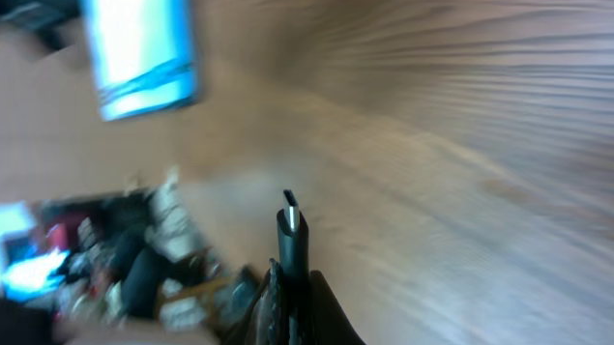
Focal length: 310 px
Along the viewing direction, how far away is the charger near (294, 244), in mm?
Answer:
83
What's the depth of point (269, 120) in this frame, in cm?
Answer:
51.7
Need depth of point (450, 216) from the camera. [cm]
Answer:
31.5
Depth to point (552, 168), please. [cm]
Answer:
24.9
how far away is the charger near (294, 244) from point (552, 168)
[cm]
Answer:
25.9
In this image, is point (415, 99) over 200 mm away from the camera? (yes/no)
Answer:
Yes.
